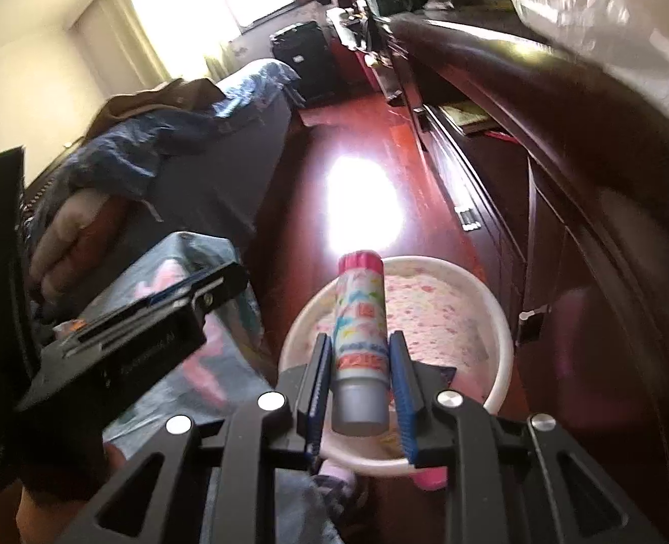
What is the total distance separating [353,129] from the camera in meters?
1.732

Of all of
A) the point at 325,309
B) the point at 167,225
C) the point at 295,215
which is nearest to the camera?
the point at 325,309

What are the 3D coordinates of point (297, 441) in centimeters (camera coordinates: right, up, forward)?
(-1.0, -4.2, 6.8)

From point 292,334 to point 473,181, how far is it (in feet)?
1.287

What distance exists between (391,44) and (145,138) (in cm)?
81.2

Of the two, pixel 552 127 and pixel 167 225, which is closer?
pixel 552 127

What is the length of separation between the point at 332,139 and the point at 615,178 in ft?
5.978

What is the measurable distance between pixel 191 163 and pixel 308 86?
1943 mm

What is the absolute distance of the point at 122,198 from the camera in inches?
22.64

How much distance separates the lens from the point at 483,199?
0.449 metres

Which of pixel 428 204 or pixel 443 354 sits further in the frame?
pixel 428 204

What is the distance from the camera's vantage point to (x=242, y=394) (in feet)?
1.191

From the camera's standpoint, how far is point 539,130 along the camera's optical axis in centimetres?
16.7

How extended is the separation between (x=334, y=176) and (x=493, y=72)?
1.278 meters

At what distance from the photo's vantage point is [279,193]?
1.536m

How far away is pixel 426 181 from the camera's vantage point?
3.740 ft

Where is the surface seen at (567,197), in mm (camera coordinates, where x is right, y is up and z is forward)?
(161, 51, 166)

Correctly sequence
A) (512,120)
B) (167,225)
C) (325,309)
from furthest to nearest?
(167,225)
(325,309)
(512,120)

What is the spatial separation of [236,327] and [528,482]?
51.9 centimetres

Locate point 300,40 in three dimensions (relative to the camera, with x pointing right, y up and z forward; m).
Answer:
(-0.329, 1.902, 2.037)

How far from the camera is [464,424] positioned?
6.4 cm

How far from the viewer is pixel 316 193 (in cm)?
139.6

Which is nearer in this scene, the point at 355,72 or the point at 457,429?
the point at 457,429
